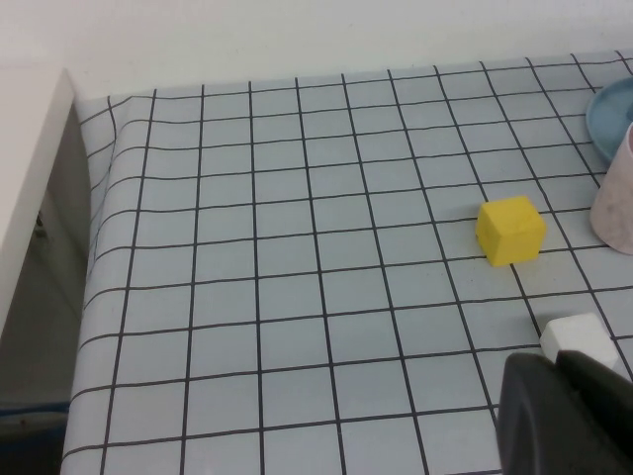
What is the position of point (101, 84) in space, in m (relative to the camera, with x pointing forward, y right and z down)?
(0.679, -0.244, -0.179)

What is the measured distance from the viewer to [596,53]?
0.71 metres

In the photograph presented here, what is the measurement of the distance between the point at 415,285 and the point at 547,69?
36.2cm

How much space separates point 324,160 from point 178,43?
0.21 meters

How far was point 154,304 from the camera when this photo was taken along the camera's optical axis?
0.48m

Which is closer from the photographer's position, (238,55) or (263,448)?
(263,448)

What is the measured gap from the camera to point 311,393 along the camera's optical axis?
1.377ft

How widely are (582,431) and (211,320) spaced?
0.40 metres

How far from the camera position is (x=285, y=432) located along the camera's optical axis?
40.0 centimetres

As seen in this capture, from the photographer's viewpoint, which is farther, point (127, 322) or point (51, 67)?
point (51, 67)

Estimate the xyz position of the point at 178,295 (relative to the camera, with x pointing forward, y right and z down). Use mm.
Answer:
(482, -113, 41)

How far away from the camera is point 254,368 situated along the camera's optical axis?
434 mm

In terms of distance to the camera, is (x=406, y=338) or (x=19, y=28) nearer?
(x=406, y=338)

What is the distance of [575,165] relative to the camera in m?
0.58

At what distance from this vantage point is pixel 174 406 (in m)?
0.42

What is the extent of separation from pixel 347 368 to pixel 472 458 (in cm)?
10.2

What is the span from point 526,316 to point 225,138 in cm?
34.6

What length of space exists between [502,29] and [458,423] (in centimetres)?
46.5

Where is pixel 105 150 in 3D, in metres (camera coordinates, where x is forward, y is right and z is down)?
(0.664, -0.235, -0.103)

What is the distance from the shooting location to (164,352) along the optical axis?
0.45 metres

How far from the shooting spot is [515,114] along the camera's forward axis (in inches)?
25.05
